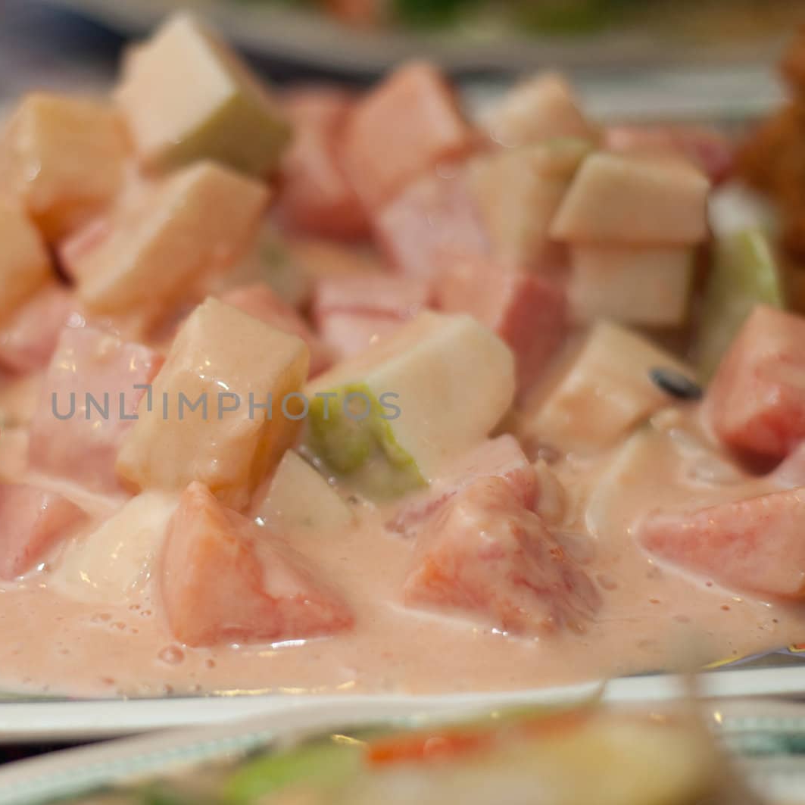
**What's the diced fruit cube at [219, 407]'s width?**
Roughly 0.9 inches

